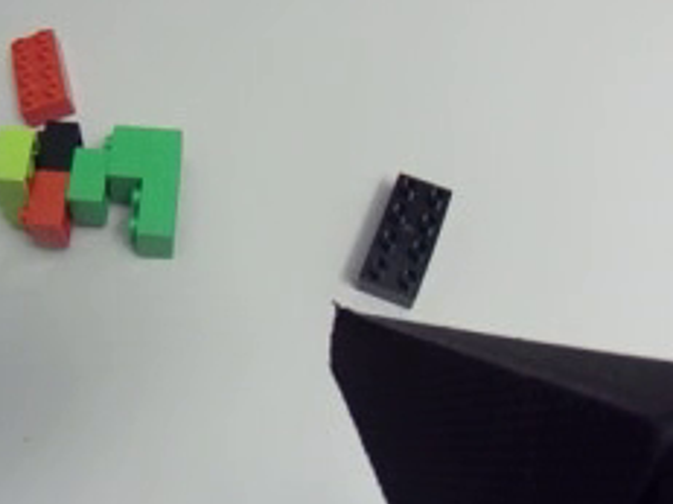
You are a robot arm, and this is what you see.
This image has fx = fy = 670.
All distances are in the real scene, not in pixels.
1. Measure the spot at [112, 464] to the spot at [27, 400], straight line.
0.06 m
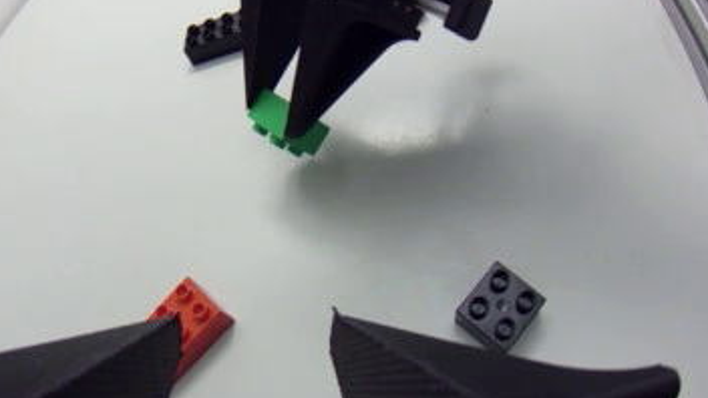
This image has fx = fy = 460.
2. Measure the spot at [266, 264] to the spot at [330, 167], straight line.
0.07 m
